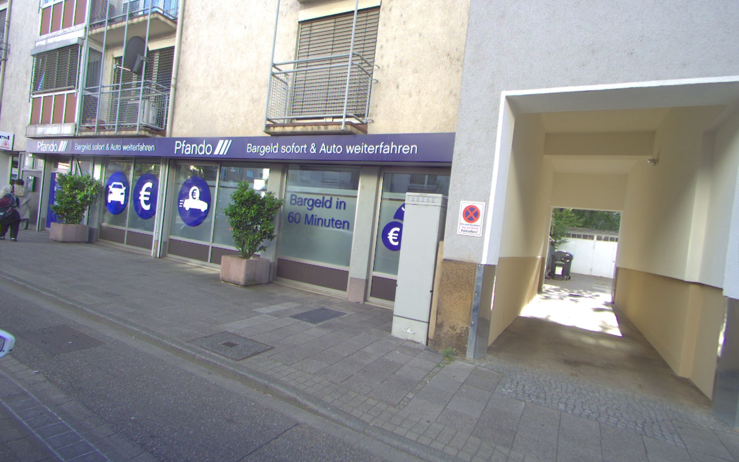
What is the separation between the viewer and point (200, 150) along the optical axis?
27.6ft

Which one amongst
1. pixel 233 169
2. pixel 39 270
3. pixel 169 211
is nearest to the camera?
pixel 39 270

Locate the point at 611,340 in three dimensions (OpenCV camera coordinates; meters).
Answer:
(4.19, 1.67, 6.61)

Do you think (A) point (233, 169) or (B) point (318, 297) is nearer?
(B) point (318, 297)

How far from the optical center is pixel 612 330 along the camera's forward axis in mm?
7589

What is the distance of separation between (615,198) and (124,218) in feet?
52.1

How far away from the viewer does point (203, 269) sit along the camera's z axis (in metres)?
8.83

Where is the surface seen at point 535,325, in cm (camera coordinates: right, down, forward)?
(312, 154, 723)

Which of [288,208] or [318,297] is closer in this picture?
[318,297]

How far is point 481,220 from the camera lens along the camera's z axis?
4589 millimetres

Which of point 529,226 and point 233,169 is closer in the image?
point 529,226

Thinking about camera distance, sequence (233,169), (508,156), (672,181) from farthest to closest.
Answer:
(233,169), (672,181), (508,156)

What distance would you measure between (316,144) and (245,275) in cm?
268

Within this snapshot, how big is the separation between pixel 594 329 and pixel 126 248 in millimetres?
11724

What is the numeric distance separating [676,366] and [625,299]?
625 centimetres

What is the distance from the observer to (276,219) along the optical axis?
26.0 feet

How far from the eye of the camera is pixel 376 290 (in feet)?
22.5

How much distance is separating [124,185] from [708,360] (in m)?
12.9

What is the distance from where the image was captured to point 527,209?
743cm

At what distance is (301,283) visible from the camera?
766 centimetres

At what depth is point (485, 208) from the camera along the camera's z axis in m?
4.56

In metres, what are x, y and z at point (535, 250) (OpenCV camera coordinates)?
(4.32, 0.24, 9.97)

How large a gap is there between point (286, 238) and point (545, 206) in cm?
797
